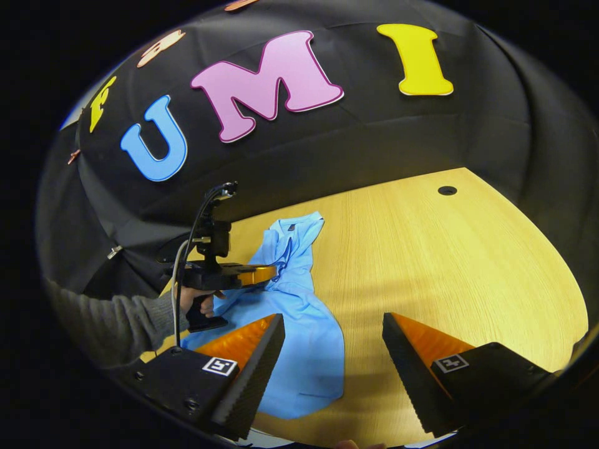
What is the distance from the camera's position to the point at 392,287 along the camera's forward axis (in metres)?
0.282

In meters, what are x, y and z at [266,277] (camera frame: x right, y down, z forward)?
(-0.067, 0.115, 0.374)

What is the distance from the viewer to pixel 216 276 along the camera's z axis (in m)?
0.280

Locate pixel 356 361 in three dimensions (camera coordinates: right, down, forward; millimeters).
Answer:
(68, 209, 201)

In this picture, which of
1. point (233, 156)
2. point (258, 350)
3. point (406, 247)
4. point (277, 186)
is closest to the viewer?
point (258, 350)

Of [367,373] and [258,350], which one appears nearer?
[258,350]

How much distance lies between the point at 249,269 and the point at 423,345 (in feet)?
1.049

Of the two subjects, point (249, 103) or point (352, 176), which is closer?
point (249, 103)

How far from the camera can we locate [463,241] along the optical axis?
277mm

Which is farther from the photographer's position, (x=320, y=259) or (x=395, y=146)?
(x=395, y=146)

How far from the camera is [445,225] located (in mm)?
332

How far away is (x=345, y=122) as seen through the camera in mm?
461

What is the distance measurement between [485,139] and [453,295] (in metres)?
0.587

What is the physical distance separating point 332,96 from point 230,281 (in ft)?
1.706

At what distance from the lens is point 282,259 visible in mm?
461

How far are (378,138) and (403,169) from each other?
0.146 metres

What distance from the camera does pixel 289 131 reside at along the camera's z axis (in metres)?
0.497

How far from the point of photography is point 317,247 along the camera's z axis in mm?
461

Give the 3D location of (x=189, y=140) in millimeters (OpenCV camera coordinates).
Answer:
(-352, -295, 506)

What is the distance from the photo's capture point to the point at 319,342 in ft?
0.823

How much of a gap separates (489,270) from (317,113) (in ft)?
1.805

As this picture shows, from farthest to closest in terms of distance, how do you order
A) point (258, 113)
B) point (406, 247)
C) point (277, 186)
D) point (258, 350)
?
1. point (277, 186)
2. point (258, 113)
3. point (406, 247)
4. point (258, 350)

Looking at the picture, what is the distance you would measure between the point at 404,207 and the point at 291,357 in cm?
44.0
